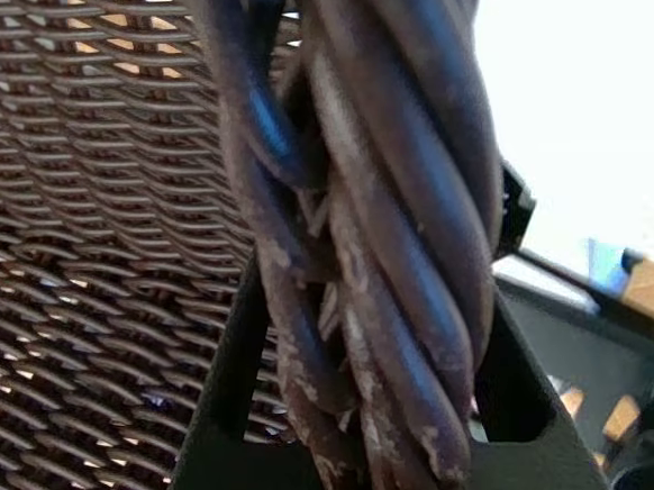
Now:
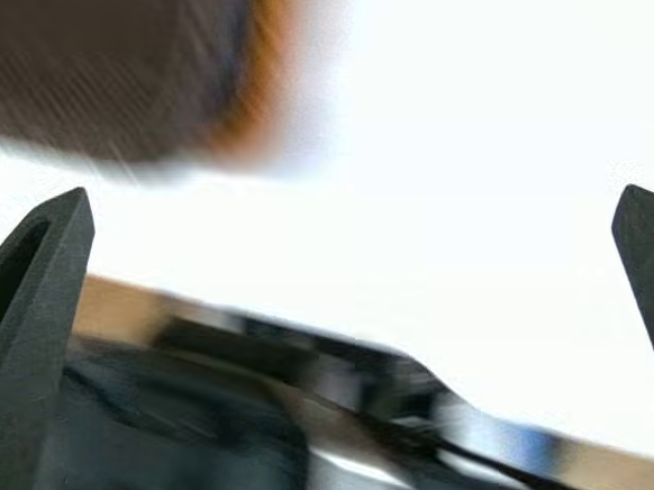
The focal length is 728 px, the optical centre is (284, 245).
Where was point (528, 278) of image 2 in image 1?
out of view
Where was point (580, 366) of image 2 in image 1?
out of view
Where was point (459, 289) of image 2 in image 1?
[565, 56]
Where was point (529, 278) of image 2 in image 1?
out of view
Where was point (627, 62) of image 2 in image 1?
out of view
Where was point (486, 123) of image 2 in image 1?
out of view
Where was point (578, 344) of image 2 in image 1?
out of view
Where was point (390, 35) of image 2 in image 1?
out of view
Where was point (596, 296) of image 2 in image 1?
out of view
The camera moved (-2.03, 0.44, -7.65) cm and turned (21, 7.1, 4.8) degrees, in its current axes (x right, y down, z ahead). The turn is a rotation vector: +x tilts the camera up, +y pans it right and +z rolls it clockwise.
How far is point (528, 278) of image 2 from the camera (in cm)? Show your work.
In image 1: out of view, so can't triangulate
Estimated depth ≈ 37.1 cm
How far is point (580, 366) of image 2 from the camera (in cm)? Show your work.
In image 1: out of view, so can't triangulate
Estimated depth ≈ 37.1 cm
